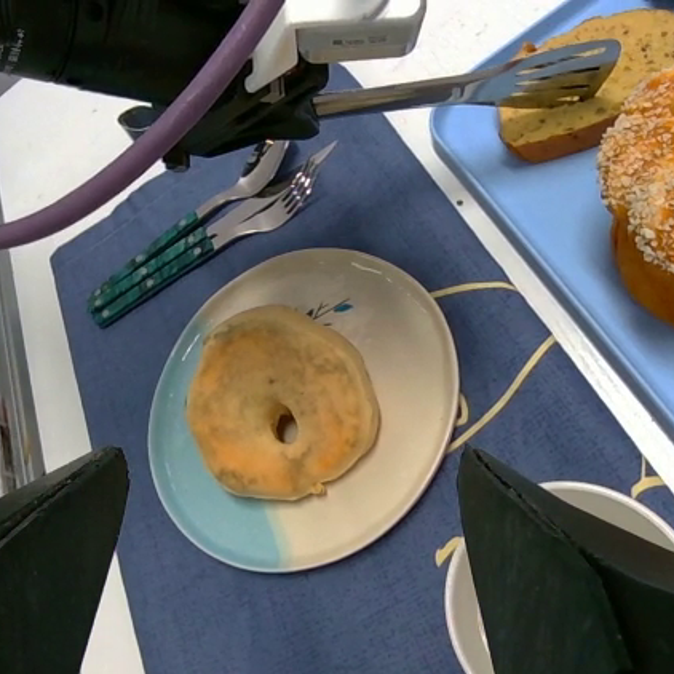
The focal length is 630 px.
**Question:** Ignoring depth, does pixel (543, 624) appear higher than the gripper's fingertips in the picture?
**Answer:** No.

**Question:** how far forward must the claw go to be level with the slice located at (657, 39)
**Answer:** 11.5 inches.

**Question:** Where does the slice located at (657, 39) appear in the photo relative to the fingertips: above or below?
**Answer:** Above.

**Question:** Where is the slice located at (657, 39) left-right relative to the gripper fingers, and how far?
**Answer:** 7.6 inches to the right.

